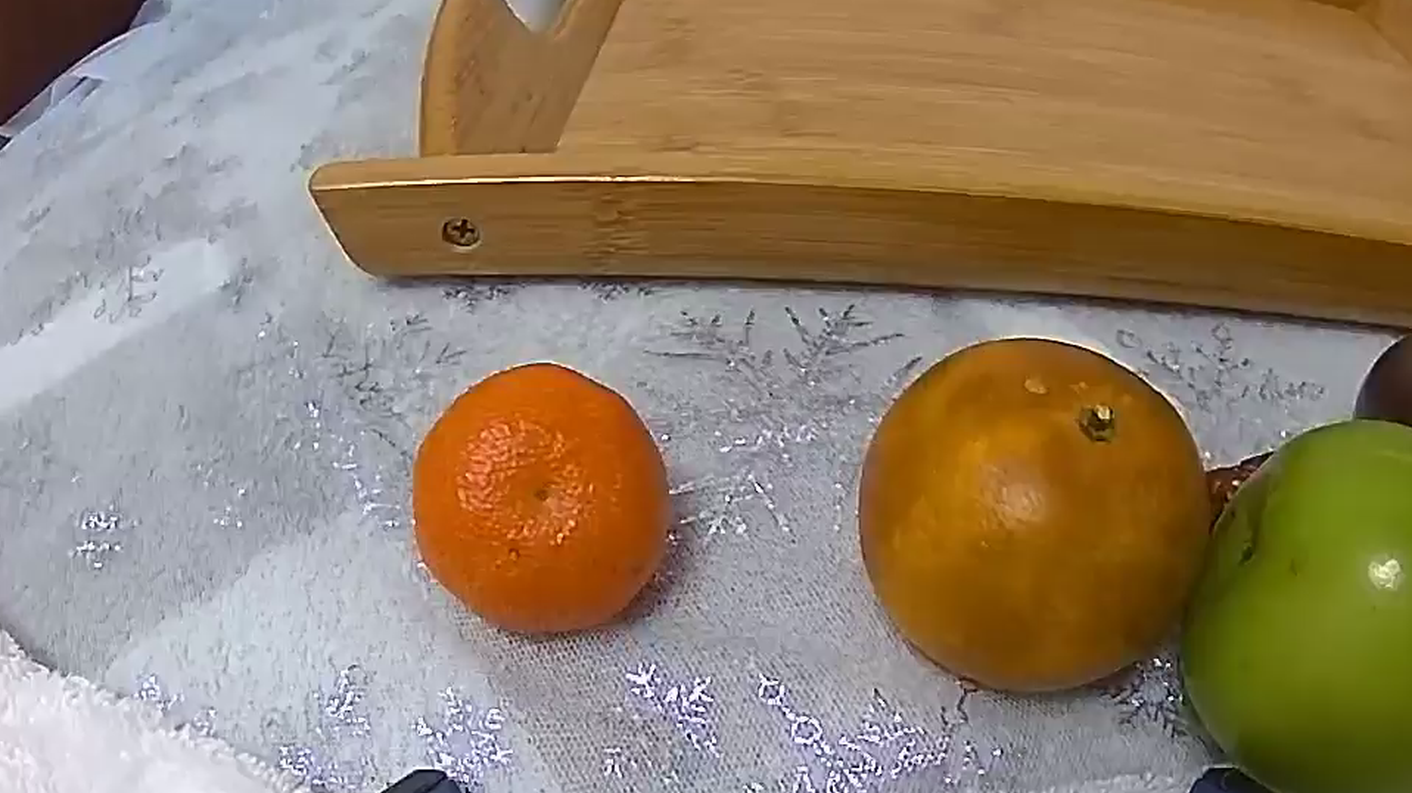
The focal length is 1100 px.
If objects are stored in an array ordered by image column, with index 0 at the left, which gets index 0: the small mandarin at (541, 495) or the green round fruit at (1371, 619)? the small mandarin
Shove the small mandarin at (541, 495) away from the green round fruit at (1371, 619): does it go right or left in this picture? left
